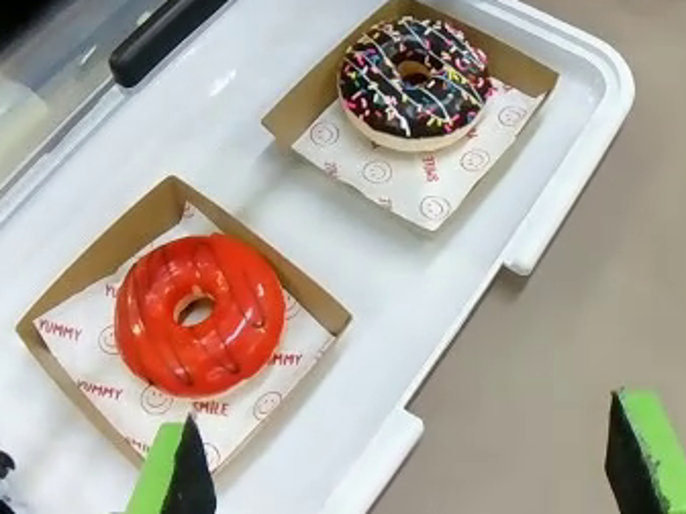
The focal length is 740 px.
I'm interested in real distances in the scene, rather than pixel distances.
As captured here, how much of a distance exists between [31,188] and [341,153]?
234 mm

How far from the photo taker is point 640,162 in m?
0.449

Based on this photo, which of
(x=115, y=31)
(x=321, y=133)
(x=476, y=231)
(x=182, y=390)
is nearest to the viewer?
(x=115, y=31)

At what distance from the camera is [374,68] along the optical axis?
44.2 centimetres

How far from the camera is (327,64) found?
45.4 cm

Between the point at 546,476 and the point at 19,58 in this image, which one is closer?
the point at 19,58

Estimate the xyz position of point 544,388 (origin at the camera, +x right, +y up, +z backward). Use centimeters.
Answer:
(10.9, -7.3, -39.1)

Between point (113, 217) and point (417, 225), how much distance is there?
189 millimetres

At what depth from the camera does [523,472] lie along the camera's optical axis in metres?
0.372

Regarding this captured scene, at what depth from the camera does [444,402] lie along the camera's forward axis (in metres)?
0.392

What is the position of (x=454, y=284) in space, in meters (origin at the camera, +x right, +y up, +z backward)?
(0.062, -0.016, -0.414)

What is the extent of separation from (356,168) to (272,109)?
73mm

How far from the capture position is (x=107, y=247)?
1.361ft

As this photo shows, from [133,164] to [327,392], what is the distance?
0.651 feet

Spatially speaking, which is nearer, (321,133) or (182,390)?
(182,390)

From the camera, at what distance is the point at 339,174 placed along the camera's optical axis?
0.447 m

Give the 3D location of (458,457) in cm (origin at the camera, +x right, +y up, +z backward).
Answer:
(6.0, -10.7, -37.8)

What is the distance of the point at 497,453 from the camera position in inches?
14.88

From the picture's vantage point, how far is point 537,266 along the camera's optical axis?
0.423m

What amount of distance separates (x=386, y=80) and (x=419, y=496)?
0.242 meters

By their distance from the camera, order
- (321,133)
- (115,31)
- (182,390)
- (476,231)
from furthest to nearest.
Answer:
(321,133) → (476,231) → (182,390) → (115,31)

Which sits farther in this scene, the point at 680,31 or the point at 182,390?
the point at 680,31

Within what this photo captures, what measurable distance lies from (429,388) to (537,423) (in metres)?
0.062
